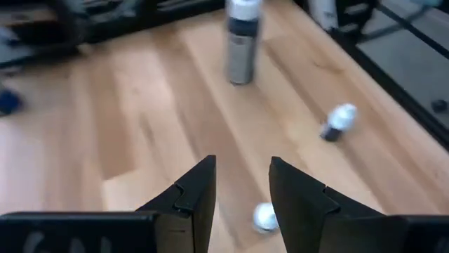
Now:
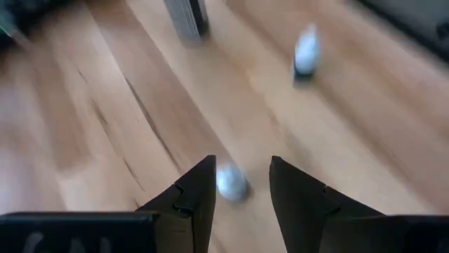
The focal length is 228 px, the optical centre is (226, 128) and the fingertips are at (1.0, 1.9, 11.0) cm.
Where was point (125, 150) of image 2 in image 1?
[166, 167]
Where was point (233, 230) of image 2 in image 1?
out of view
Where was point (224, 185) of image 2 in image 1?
[257, 221]
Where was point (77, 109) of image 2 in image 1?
[127, 120]
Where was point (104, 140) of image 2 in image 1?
[149, 154]
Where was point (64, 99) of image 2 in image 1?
[116, 109]
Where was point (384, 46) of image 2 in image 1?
[402, 123]
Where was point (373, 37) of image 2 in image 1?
[393, 114]
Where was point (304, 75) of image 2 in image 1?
[333, 136]
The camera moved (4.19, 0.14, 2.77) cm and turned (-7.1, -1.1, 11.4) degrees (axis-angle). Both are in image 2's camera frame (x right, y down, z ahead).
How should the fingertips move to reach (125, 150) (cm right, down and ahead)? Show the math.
Same point in image 1: (166, 167)
Lens distortion: small
With the camera's turn undone = (166, 167) rotated by (7.1, 1.1, -11.4) degrees = (177, 149)
Parallax in x = 177 − 125 = 52 px
Pixels from centre = 177 − 226 = -49 px
Depth = (focal length × move right − pixels from centre × move ahead) / parallax = (228 × 4.19 − (-49) × 2.77) / 52 = (955.32 − (-135.73)) / 52 = 1091.05 / 52 = 21.0 cm
Right of the camera = (x − centre x) × depth / focal length = (125 − 226) × 21.0 / 228 = -9.3 cm
Down from the camera = (y − centre y) × depth / focal length = (150 − 128) × 21.0 / 228 = 2.0 cm
From the fingertips = (right, down, depth) − fingertips = (-9.3, 2.0, 21.0) − (1.0, 1.9, 11.0) = (-10.3, 0.1, 10.0) cm
Between the fingers? no
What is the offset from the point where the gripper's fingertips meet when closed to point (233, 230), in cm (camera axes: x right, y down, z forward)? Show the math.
Same point in image 1: out of view, so can't triangulate
Estimated depth ≈ 16.3 cm
Right of the camera = (x − centre x) × depth / focal length = (233 − 226) × 16.3 / 228 = 0.5 cm
Down from the camera = (y − centre y) × depth / focal length = (230 − 128) × 16.3 / 228 = 7.3 cm
From the fingertips = (right, down, depth) − fingertips = (0.5, 7.3, 16.3) − (1.0, 1.9, 11.0) = (-0.5, 5.4, 5.3) cm
Between the fingers? no
